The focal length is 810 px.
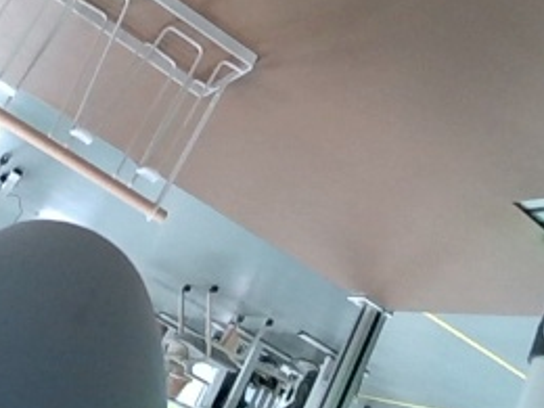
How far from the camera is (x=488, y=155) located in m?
0.758

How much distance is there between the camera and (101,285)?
168 mm

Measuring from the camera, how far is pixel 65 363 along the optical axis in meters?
0.136

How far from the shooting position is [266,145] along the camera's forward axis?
95.6 cm

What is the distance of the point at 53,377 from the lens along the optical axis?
0.130 meters

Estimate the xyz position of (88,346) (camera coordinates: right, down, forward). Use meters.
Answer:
(-0.033, 0.026, 0.146)

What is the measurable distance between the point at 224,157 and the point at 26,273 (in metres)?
0.893

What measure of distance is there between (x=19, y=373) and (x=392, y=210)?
0.858 metres

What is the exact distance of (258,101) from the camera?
86.0cm

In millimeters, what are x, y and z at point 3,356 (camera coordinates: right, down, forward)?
(-43, 25, 128)

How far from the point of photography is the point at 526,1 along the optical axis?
549mm

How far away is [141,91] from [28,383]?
0.820 m

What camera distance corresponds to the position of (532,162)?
0.731 m

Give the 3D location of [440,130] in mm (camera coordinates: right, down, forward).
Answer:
(152, -67, 749)

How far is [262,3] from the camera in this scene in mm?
686
